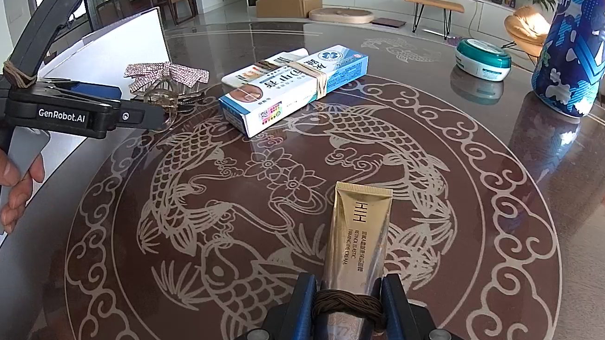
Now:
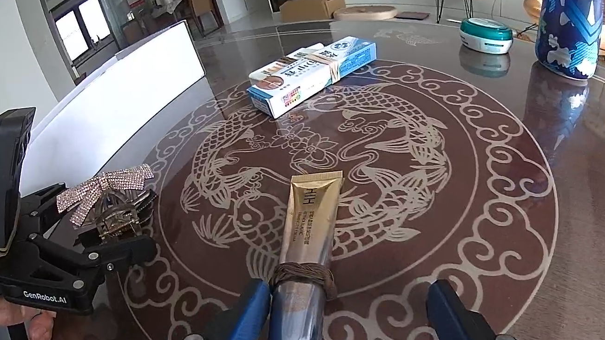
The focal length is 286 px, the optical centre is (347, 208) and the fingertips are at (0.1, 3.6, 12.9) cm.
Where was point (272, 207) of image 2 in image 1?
[249, 261]
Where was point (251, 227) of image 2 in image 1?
[223, 286]
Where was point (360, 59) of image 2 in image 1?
[350, 74]
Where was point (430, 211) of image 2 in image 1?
[435, 278]
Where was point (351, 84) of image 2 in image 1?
[338, 102]
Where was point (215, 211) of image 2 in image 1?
[178, 257]
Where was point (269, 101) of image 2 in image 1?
[245, 118]
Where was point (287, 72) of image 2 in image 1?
[268, 81]
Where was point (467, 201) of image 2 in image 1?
[475, 265]
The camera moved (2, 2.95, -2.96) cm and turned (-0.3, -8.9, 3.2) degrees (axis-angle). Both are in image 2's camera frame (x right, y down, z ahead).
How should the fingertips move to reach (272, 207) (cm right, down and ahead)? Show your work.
Match in image 1: (249, 261)
Lens distortion: small
With the camera's turn undone = (249, 261) rotated by (0.3, 8.9, -3.2) degrees = (299, 261)
Disparity in y = 261 - 207 = 54 px
Pixels from centre = 261 - 208 = 53 px
Depth = (focal length * move down - pixels from centre * move ahead) / disparity = (286 * 2.95 - 53 * (-2.96)) / 54 = (843.7 - (-156.88)) / 54 = 1000.58 / 54 = 18.5 cm
Right of the camera = (x - centre x) * depth / focal length = (272 - 347) * 18.5 / 286 = -4.9 cm
Down from the camera = (y - centre y) * depth / focal length = (207 - 208) * 18.5 / 286 = -0.1 cm
Offset = (right, down, depth) - fingertips = (-4.9, -0.1, 18.5) - (0.1, 3.6, 12.9) = (-5.0, -3.7, 5.6) cm
Is that point where the fingertips would close? no
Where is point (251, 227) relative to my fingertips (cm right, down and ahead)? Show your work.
Match in image 1: (223, 286)
Lens distortion: too large to triangulate
Estimated depth: about 16.7 cm
Right of the camera: about -5.8 cm
Down from the camera: about 1.2 cm
Offset = (right, down, depth) - fingertips = (-5.8, 1.2, 16.7) - (0.1, 3.6, 12.9) = (-5.9, -2.4, 3.8) cm
Is that point where the fingertips would close? no
